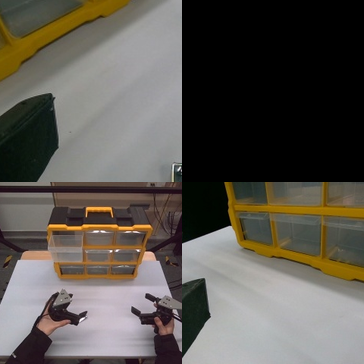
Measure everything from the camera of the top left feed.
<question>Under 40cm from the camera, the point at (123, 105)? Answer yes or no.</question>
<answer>Yes.</answer>
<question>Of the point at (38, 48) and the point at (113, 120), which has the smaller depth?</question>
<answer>The point at (113, 120).</answer>
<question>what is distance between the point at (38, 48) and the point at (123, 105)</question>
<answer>Approx. 14.0cm.</answer>
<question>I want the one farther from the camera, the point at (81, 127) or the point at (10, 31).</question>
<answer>The point at (10, 31).</answer>
